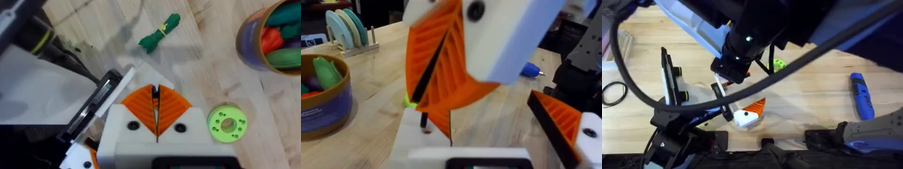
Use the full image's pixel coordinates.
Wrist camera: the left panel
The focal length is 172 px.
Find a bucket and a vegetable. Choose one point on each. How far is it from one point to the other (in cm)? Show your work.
Bucket: pixel (247, 40), depth: about 33.0 cm
Vegetable: pixel (160, 32), depth: about 36.0 cm
Difference across the image: about 16.7 cm
Depth difference = 36.0 - 33.0 = 3.0 cm
Straight-line distance = sqrt(difference across the image^2 + depth difference^2) = sqrt(16.7^2 + 3.0^2) = 17.0 cm
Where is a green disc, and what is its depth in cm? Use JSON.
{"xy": [227, 123], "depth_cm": 41.6}
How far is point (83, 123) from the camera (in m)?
0.214
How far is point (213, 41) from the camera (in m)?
0.383
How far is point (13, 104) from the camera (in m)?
0.130
